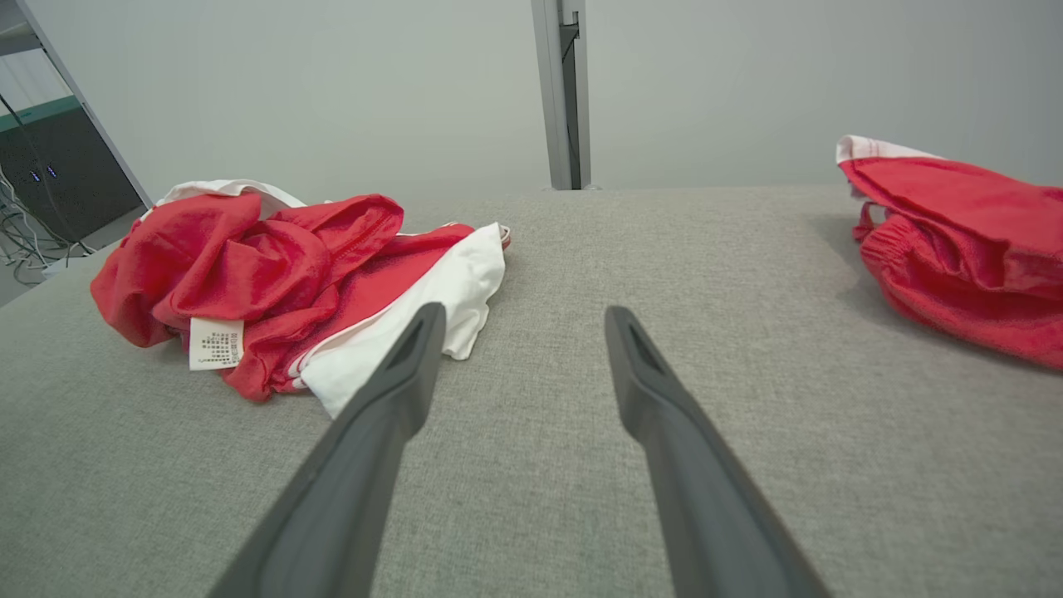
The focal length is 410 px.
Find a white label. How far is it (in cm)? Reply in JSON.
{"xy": [216, 335], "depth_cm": 21.8}
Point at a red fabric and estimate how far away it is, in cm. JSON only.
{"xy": [961, 254], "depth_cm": 17.3}
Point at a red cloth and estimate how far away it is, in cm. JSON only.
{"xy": [296, 272], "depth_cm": 23.8}
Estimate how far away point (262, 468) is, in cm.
18.7
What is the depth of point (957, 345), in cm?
18.5
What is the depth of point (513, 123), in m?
0.664
